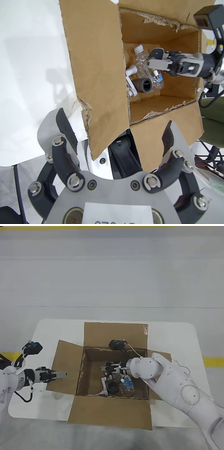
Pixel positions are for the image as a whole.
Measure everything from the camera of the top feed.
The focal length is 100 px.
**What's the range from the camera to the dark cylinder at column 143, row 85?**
about 33 cm

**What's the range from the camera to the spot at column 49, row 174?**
about 8 cm

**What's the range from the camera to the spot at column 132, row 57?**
about 37 cm

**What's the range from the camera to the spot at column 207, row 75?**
about 23 cm

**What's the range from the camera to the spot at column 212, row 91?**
about 165 cm

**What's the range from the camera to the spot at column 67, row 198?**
about 5 cm

